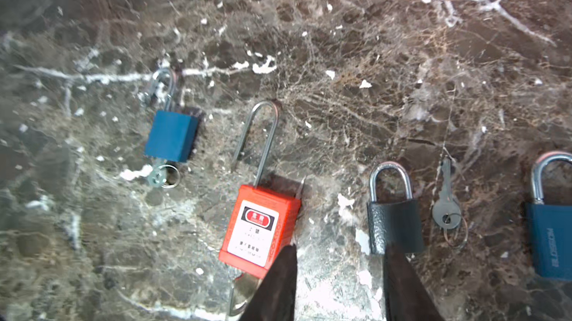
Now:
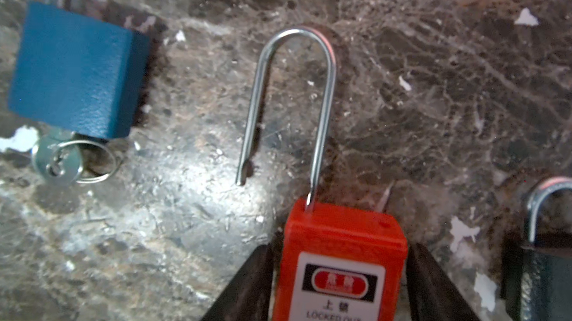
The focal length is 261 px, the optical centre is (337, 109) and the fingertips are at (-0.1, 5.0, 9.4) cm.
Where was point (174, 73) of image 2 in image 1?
[207, 133]
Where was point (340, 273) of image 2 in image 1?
[258, 213]
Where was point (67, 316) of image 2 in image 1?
[149, 262]
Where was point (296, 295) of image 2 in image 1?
[237, 222]
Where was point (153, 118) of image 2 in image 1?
[197, 155]
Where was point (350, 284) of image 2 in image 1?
[262, 219]
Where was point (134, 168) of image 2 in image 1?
[187, 180]
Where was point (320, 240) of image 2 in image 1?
[253, 193]
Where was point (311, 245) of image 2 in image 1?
[248, 197]
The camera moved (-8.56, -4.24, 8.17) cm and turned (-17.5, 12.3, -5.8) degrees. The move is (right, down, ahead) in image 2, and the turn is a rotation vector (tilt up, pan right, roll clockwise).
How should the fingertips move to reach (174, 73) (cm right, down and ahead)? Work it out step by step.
Match in image 1: (207, 133)
Lens distortion: small
Without the rotation = (207, 133) rotated by (17.5, -12.3, 5.8) degrees = (124, 30)
Disparity in x = 124 - 174 = -50 px
Pixels from centre = 124 - 337 = -213 px
Depth = (focal length * move right - pixels from centre * move ahead) / disparity = (261 * (-8.56) - (-213) * 8.17) / (-50) = (-2234.16 - (-1740.21)) / (-50) = -493.95 / (-50) = 9.9 cm
Right of the camera = (x - centre x) * depth / focal length = (174 - 337) * 9.9 / 261 = -6.2 cm
Down from the camera = (y - centre y) * depth / focal length = (73 - 109) * 9.9 / 261 = -1.4 cm
Offset = (right, down, depth) - fingertips = (-6.2, -1.4, 9.9) - (-0.1, 5.0, 9.4) = (-6.1, -6.4, 0.5) cm
Between the fingers? no
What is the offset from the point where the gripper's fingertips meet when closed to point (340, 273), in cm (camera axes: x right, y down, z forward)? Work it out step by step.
Match in image 1: (258, 213)
Lens distortion: small
Without the rotation = (258, 213) rotated by (17.5, -12.3, 5.8) degrees = (193, 122)
Disparity in y = 122 - 273 = -151 px
Pixels from centre = 122 - 109 = 13 px
Depth = (focal length * move down - pixels from centre * move ahead) / disparity = (261 * (-4.24) - 13 * 8.17) / (-151) = (-1106.64 - 106.21) / (-151) = -1212.85 / (-151) = 8.0 cm
Right of the camera ≈ 0.1 cm
Down from the camera ≈ 4.7 cm
Offset = (right, down, depth) - fingertips = (0.1, 4.7, 8.0) - (-0.1, 5.0, 9.4) = (0.2, -0.3, -1.4) cm
Between the fingers? yes
